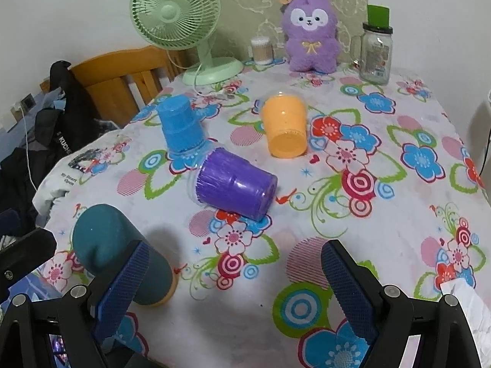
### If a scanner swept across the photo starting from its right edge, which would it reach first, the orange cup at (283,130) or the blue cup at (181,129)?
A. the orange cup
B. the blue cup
A

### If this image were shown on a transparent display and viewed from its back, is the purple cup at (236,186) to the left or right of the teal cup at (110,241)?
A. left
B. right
A

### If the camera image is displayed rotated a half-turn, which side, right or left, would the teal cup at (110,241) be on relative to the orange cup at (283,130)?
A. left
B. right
B

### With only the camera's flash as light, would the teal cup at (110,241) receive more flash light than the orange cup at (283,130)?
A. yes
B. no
A

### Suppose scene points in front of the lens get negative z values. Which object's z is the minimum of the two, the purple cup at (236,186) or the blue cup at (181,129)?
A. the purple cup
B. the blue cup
B

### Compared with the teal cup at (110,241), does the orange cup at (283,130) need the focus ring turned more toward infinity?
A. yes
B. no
A

